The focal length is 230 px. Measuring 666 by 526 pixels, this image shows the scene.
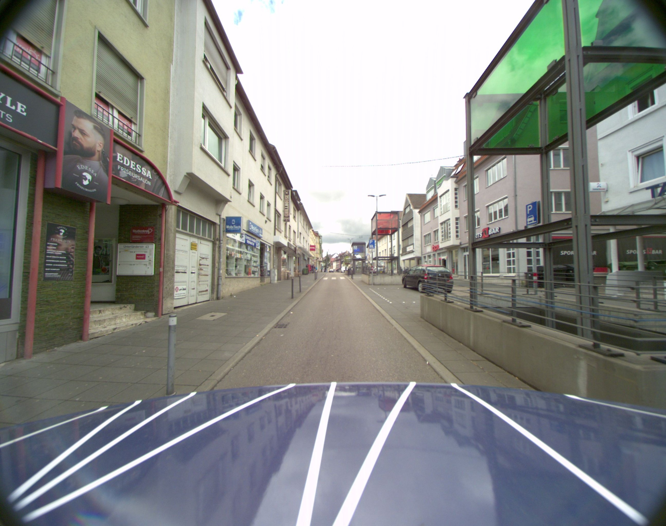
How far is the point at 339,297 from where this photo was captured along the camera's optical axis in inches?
462

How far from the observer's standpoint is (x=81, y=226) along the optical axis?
170 inches

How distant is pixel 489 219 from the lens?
746 inches

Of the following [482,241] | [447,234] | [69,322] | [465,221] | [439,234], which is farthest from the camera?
[439,234]

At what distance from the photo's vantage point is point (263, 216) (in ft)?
50.8

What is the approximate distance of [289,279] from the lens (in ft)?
75.3

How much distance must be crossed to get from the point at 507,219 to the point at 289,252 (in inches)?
728

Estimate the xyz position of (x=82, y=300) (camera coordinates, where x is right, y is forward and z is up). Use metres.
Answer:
(-4.56, 4.23, -0.62)

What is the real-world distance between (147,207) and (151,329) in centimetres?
302

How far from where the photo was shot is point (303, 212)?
113 feet

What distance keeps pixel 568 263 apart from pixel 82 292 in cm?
2327

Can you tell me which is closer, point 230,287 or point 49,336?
point 49,336

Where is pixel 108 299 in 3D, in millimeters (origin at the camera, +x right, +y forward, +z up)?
(-6040, 6242, -909)

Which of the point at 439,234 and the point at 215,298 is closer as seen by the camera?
the point at 215,298

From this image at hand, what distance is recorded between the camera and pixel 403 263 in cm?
4343

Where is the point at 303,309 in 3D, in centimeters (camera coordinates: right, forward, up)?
(-117, 900, -168)

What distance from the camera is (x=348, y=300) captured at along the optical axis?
1048 centimetres

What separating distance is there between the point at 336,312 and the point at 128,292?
5.76 metres

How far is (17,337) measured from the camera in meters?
3.42

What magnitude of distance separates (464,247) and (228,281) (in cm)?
2191

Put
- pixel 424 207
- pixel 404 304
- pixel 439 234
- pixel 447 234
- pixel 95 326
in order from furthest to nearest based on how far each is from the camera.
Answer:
pixel 424 207, pixel 439 234, pixel 447 234, pixel 404 304, pixel 95 326

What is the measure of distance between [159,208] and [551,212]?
70.8 ft

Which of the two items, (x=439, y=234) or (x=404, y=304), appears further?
(x=439, y=234)
